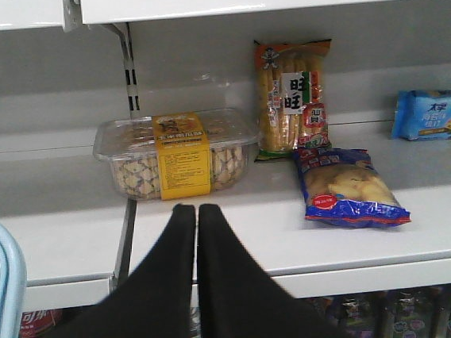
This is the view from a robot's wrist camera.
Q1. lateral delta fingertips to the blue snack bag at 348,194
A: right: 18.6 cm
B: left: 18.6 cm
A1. A

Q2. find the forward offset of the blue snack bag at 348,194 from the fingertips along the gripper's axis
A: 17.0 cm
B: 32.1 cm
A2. B

